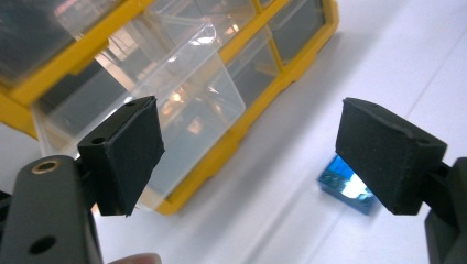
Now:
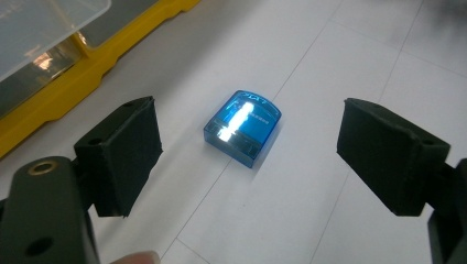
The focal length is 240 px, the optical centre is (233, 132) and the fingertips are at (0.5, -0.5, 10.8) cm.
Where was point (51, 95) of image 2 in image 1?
[210, 159]
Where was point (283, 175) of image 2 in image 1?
[406, 224]
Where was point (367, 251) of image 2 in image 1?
out of view
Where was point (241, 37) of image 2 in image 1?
[347, 94]
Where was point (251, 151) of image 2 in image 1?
[365, 199]
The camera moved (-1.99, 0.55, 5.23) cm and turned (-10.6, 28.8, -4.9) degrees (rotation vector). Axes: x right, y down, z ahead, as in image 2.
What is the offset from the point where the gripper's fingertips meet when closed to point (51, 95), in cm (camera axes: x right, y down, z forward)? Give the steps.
In image 1: (210, 159)
Lens distortion: small, but the shift is too small to rely on once the turn is undone
Depth by eye ≈ 20.4 cm
Right of the camera ≈ -15.7 cm
Down from the camera ≈ -3.2 cm
From the fingertips = (right, down, depth) − fingertips = (-15.7, -3.2, 20.4) − (0.5, -0.5, 10.8) = (-16.2, -2.7, 9.6) cm
Between the fingers? no
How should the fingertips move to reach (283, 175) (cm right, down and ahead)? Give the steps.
In image 1: (406, 224)
Lens distortion: small
Without the rotation = (406, 224) rotated by (10.6, -28.8, 4.9) degrees = (254, 171)
Parallax in x = 254 − 283 = -29 px
Pixels from centre = 254 − 233 = 21 px
Depth = (focal length × move right − pixels from centre × move ahead) / parallax = (240 × (-1.99) − 21 × 5.23) / (-29) = (-477.6 − 109.83) / (-29) = -587.43 / (-29) = 20.3 cm
Right of the camera = (x − centre x) × depth / focal length = (283 − 233) × 20.3 / 240 = 4.2 cm
Down from the camera = (y − centre y) × depth / focal length = (175 − 132) × 20.3 / 240 = 3.6 cm
From the fingertips = (right, down, depth) − fingertips = (4.2, 3.6, 20.3) − (0.5, -0.5, 10.8) = (3.7, 4.1, 9.5) cm
Between the fingers? no
